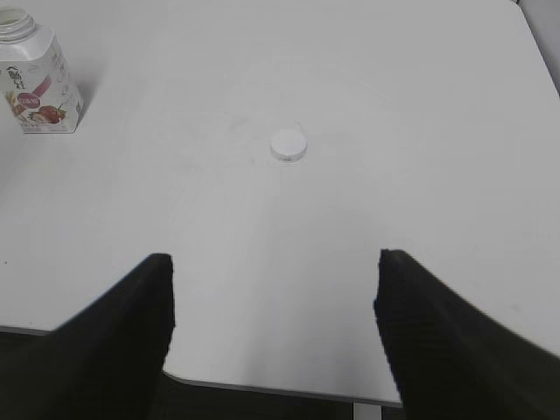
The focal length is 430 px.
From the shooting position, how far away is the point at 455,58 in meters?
0.56

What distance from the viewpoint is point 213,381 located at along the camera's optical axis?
1.050 feet

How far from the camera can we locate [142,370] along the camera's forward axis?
96mm

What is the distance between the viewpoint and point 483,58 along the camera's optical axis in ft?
1.86

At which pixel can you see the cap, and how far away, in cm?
[288,145], 45.6 cm

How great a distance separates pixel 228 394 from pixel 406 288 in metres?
0.27

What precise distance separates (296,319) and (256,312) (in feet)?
0.11

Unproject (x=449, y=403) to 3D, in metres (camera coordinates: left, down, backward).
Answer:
(-0.030, 0.038, -0.077)

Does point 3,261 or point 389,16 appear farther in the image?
point 389,16

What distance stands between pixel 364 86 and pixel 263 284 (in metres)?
0.29

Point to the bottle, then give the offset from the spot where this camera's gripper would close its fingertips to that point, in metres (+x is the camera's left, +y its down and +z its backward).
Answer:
(38, 83), offset (0.224, -0.127, -0.279)

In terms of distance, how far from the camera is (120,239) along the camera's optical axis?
1.268 feet

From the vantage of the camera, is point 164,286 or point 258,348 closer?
point 164,286

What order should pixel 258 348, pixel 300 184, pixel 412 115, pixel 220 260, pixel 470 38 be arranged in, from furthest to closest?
pixel 470 38
pixel 412 115
pixel 300 184
pixel 220 260
pixel 258 348

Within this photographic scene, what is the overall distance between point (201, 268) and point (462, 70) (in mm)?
411

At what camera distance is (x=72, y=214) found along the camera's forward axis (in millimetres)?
400

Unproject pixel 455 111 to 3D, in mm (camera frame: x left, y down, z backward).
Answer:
(-202, -96, -503)

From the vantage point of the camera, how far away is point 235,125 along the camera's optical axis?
476 millimetres

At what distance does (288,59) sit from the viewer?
0.55 metres
